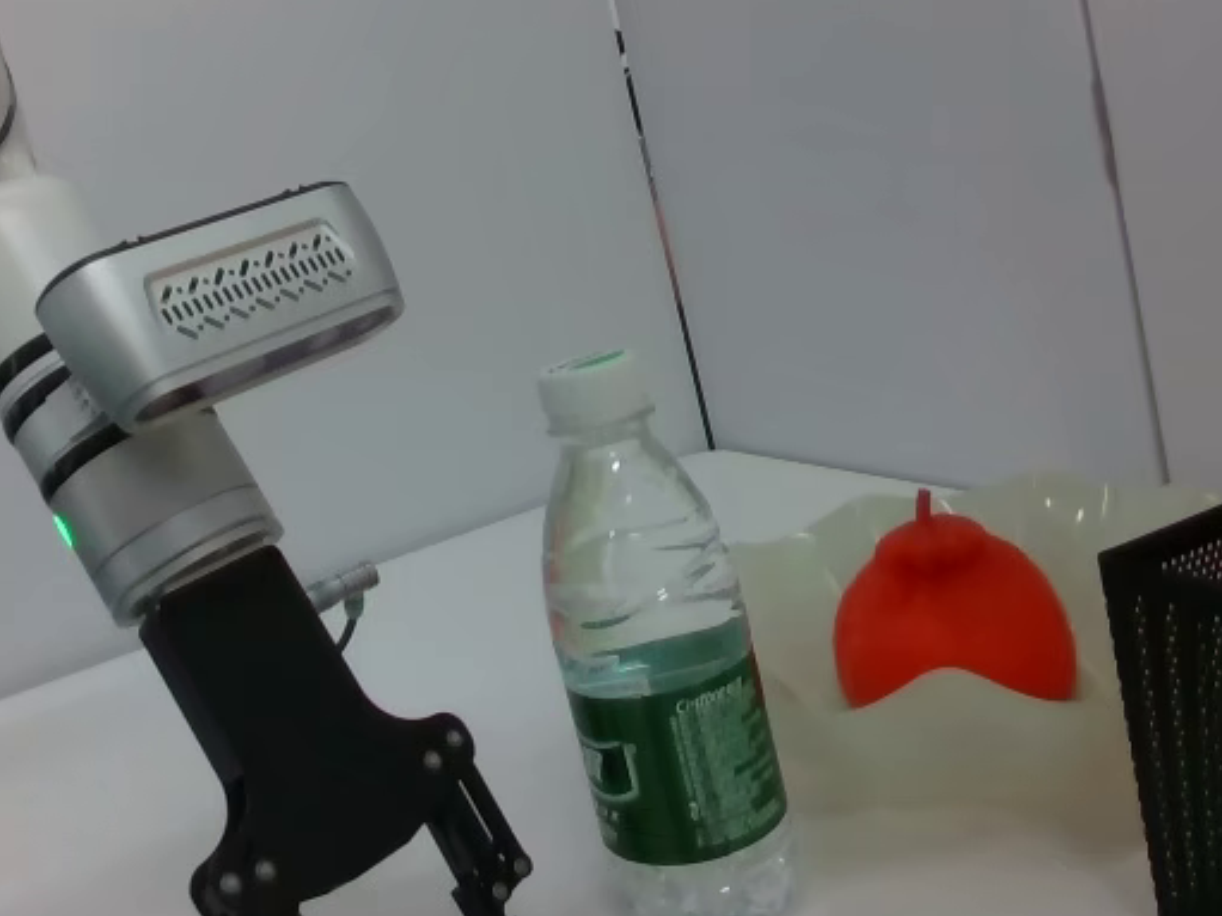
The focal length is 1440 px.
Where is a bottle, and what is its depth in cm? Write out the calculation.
Pixel: (668, 730)
Opposite edges: (560, 670), (749, 628)
Size in the image = √((749 − 560)² + (670 − 628)²) = 194 px
True size ≈ 5.8 cm
Depth = focal length × true size ÷ size in the image = 1440 × 5.8 ÷ 194 = 43.1 cm
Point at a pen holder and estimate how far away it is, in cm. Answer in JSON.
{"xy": [1180, 730], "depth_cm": 36.1}
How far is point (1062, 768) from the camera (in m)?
0.46
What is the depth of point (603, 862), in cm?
50.2
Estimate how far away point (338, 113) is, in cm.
93.3
